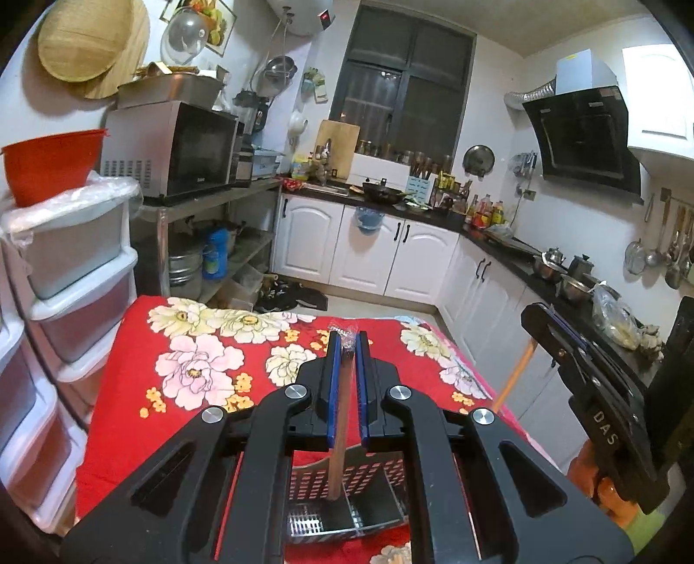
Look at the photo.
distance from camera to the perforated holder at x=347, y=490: 24.9 centimetres.
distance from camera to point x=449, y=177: 205.0 centimetres.
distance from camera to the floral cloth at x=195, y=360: 40.7 centimetres.
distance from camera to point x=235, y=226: 119.1 centimetres.
